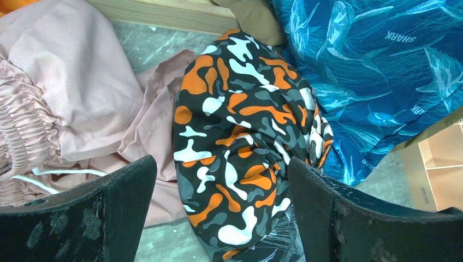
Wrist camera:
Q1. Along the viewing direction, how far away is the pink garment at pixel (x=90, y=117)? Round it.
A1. 23 centimetres

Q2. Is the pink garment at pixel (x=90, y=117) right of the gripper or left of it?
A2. left

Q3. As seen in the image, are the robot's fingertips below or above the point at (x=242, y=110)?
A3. below

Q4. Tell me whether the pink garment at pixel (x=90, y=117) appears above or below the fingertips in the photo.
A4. above

